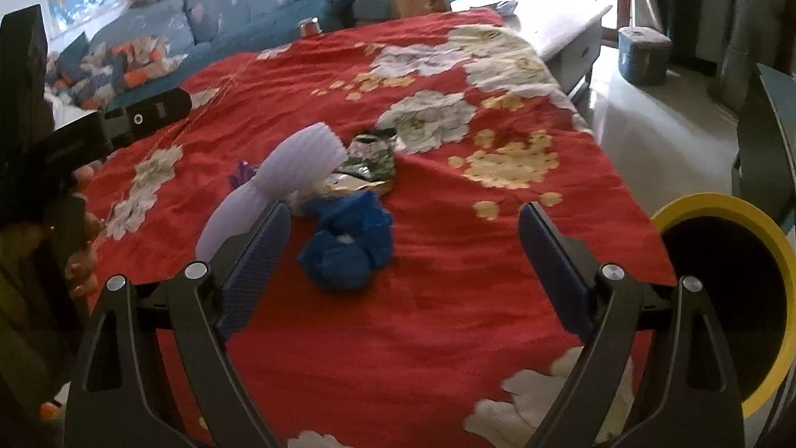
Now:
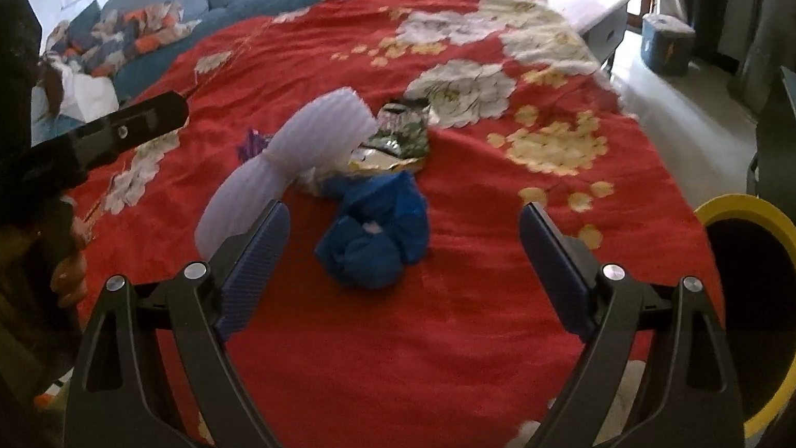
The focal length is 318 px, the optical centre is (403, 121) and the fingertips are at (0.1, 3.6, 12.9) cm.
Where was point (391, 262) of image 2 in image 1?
[362, 268]
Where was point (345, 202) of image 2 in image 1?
[321, 218]
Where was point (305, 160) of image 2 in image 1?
[288, 184]
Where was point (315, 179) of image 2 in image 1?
[297, 202]
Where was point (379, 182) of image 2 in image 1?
[348, 200]
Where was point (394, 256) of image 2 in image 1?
[364, 262]
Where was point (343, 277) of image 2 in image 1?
[321, 280]
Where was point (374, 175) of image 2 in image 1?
[345, 195]
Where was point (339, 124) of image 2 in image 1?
[315, 154]
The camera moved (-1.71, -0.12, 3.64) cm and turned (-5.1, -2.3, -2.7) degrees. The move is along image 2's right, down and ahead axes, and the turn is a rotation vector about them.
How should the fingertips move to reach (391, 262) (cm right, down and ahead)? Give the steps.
In image 1: (362, 268)
Lens distortion: too large to triangulate
Depth ≈ 16.3 cm
Right of the camera ≈ -0.7 cm
Down from the camera ≈ 7.8 cm
Offset = (right, down, depth) - fingertips = (-0.7, 7.8, 16.3) - (0.1, 3.6, 12.9) = (-0.8, 4.2, 3.4) cm
Between the fingers? no
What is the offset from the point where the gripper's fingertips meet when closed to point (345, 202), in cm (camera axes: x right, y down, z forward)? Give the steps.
In image 1: (321, 218)
Lens distortion: too large to triangulate
Depth ≈ 18.1 cm
Right of the camera ≈ -3.5 cm
Down from the camera ≈ 4.7 cm
Offset = (right, down, depth) - fingertips = (-3.5, 4.7, 18.1) - (0.1, 3.6, 12.9) = (-3.6, 1.1, 5.2) cm
Between the fingers? no
